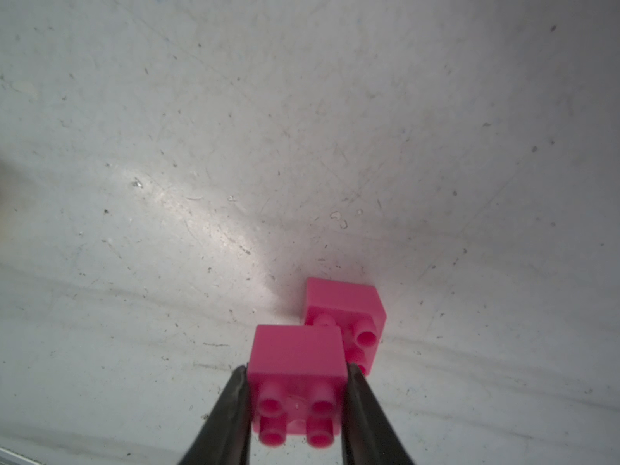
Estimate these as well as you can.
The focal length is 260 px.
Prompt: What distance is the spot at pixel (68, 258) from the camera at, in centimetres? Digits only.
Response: 11.4

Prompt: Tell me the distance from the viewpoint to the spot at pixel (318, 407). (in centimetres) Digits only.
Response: 8.1

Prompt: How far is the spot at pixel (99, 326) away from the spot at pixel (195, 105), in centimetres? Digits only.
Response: 11.5

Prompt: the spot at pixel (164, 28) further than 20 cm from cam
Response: no

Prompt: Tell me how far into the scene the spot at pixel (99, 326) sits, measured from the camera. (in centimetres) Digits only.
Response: 12.8

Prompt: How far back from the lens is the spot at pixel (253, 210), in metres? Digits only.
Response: 0.107

